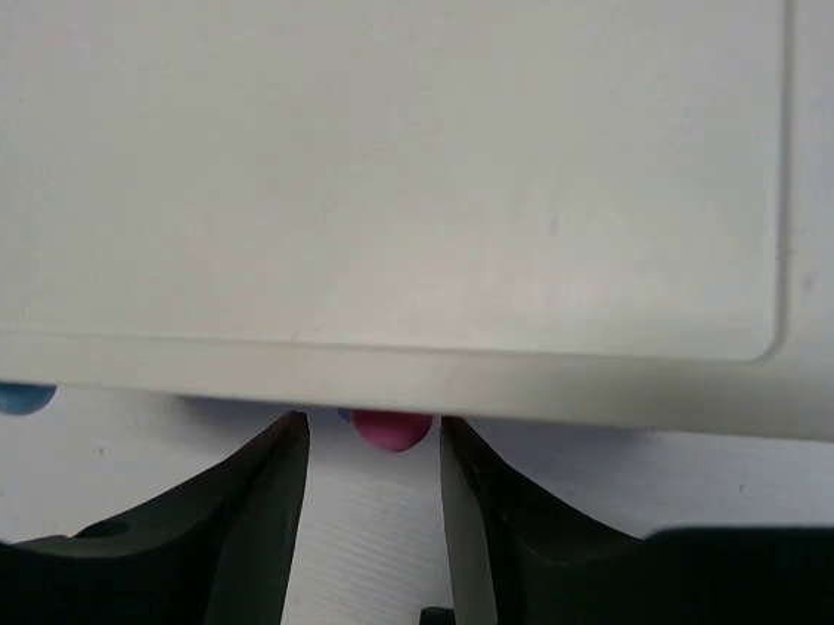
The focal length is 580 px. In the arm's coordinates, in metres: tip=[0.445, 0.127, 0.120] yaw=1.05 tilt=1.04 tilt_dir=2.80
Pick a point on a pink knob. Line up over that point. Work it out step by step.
Pink knob: pixel (391, 429)
Going straight down, the gripper lands at: (373, 427)
Error right in the image: about 0.012 m
Error up in the image: about 0.000 m
Image right, in the arm's axes = (cos(yaw), sin(yaw)) = (cos(1.05), sin(1.05)) = (0.498, 0.867)
Image up, in the arm's axes = (-sin(yaw), cos(yaw)) = (-0.867, 0.498)
Move = error right * image right + error up * image up = 0.012 * (0.498, 0.867) + 0.000 * (-0.867, 0.498) = (0.006, 0.010) m
New position = tip + move = (0.445, 0.127) + (0.006, 0.010) = (0.451, 0.137) m
Distance to move = sqrt(0.006^2 + 0.010^2) = 0.012 m
Lined up to begin with (within 0.02 m)? 0.012 < 0.02, so yes
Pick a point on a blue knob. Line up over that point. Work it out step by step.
Blue knob: pixel (16, 396)
Going straight down, the gripper lands at: (373, 427)
Error right in the image: about -0.103 m
Error up in the image: about 0.009 m
Image right, in the arm's axes = (cos(yaw), sin(yaw)) = (cos(1.05), sin(1.05)) = (0.498, 0.867)
Image up, in the arm's axes = (-sin(yaw), cos(yaw)) = (-0.867, 0.498)
Move = error right * image right + error up * image up = -0.103 * (0.498, 0.867) + 0.009 * (-0.867, 0.498) = (-0.059, -0.085) m
New position = tip + move = (0.445, 0.127) + (-0.059, -0.085) = (0.386, 0.042) m
Distance to move = sqrt((-0.059)^2 + (-0.085)^2) = 0.103 m
Lined up to begin with (within 0.02 m)? 0.103 >= 0.02, so no
